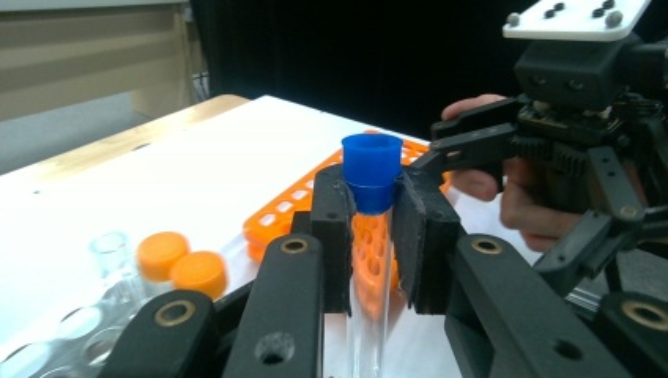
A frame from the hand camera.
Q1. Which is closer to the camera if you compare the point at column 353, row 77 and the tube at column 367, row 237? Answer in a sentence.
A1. The tube at column 367, row 237 is nearer the lens.

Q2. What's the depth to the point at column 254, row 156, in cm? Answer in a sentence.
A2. It's roughly 46.3 centimeters from the lens.

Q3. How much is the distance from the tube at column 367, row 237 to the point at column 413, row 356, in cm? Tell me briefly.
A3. Somewhere around 18.9 centimeters.

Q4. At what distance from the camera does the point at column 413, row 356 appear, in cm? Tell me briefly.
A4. Maybe 24.4 centimeters.

